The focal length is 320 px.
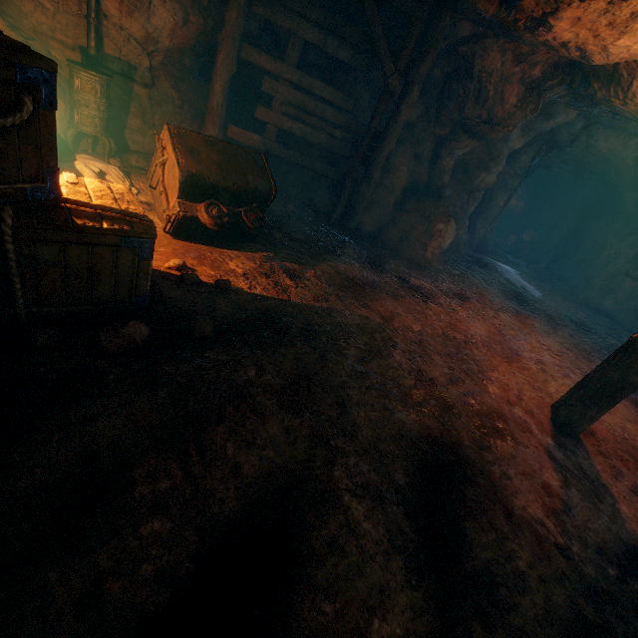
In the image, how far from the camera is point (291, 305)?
4.13 m

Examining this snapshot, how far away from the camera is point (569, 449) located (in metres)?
3.95

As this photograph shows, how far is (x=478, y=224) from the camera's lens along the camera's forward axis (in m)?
12.7

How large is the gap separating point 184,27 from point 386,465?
7.73m

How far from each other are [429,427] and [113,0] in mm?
7691

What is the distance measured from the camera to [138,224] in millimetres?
2586

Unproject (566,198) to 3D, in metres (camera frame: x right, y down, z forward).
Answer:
(14.94, -7.24, 19.23)

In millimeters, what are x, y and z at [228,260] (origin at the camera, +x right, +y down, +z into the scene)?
(-1264, -817, 4469)

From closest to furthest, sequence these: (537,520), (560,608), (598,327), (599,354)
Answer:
(560,608)
(537,520)
(599,354)
(598,327)

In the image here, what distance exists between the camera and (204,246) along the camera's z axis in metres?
4.53

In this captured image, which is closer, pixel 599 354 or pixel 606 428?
pixel 606 428

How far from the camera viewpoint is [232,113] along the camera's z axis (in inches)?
301

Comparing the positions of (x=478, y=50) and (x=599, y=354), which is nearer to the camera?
(x=478, y=50)

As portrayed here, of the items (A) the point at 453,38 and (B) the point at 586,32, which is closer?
(B) the point at 586,32

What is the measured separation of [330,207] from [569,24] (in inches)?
199

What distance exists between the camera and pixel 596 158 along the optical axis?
11.4 m

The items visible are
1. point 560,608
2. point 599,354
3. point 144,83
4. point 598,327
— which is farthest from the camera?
point 598,327

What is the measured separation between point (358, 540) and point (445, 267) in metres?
7.86

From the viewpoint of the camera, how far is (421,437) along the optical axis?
3092 millimetres

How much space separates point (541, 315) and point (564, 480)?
6490mm

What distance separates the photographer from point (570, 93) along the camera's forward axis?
7.69m

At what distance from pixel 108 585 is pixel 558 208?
25.2 meters

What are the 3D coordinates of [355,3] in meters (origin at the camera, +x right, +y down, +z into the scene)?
(0.75, -6.48, 6.55)
